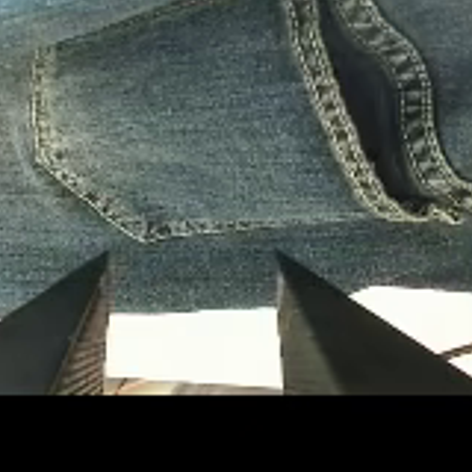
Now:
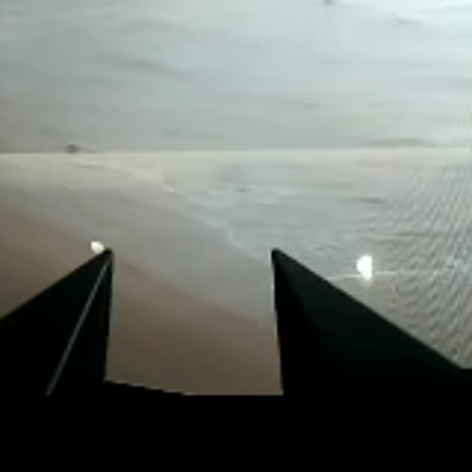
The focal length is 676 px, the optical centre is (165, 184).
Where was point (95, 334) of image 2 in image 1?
on the gripper
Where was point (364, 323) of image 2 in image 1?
on the gripper
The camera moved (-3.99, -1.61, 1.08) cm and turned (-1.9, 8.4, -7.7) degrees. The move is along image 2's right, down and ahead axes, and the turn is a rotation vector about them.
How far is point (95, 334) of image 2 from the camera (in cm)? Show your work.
In image 1: it moves with the camera, so can't triangulate
Depth by eye ≈ 14.3 cm
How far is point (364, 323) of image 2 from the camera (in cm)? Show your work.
In image 1: it moves with the camera, so can't triangulate
Depth by eye ≈ 12.5 cm
